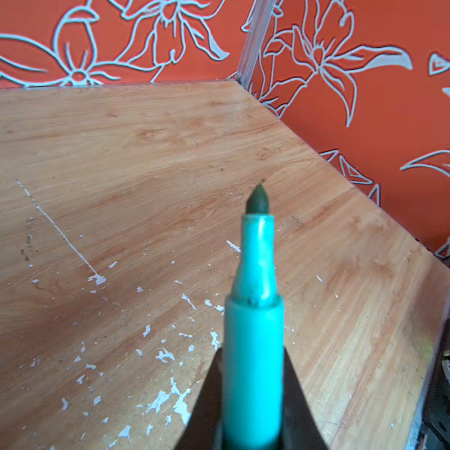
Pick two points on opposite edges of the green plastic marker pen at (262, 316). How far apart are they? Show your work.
Physical span: about 1.3 cm
Edge pixels: (225, 316), (283, 317)
Span in the image = sqrt((283 - 225)^2 + (317 - 316)^2) = 58 px
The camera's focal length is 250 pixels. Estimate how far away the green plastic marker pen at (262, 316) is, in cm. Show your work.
Depth = focal length * physical span / span in the image = 250 * 1.3 / 58 = 5.6 cm
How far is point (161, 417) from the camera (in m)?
0.227
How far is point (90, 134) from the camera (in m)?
0.410
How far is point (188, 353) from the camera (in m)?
0.266
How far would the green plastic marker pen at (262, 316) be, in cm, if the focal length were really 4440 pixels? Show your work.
Depth = focal length * physical span / span in the image = 4440 * 1.3 / 58 = 99.5 cm
